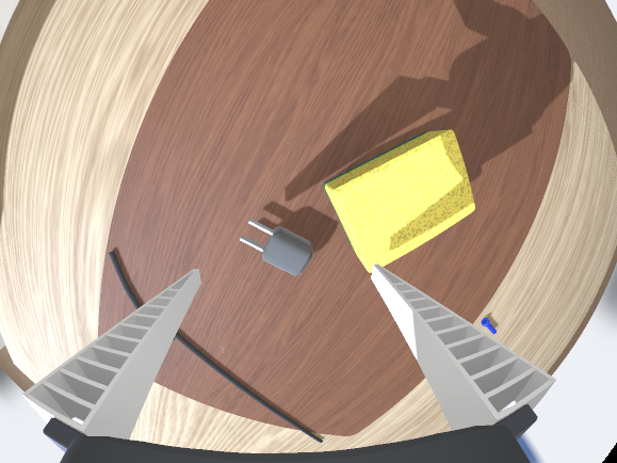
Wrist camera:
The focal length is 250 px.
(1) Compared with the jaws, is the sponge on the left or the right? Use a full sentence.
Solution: Relative to the end effector, the sponge falls on the right.
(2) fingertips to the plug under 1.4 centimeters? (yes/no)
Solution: No
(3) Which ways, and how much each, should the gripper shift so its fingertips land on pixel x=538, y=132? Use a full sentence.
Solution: Expressed in the hand's own frame, the displacement to pixel x=538, y=132 is 25.2 centimeters to the right, 10.4 centimeters up and 4.7 centimeters forward.
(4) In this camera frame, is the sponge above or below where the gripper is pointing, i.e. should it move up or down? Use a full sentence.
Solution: In the wrist camera frame, the gripper points at the sponge by going up.
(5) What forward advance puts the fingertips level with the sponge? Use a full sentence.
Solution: Along where the gripper points, the separation between its tips and the sponge is 1.4 centimeters.
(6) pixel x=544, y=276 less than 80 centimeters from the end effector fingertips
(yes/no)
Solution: Yes
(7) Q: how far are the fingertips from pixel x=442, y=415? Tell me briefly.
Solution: Right now, pixel x=442, y=415 is 39.9 centimeters from the gripper tips.
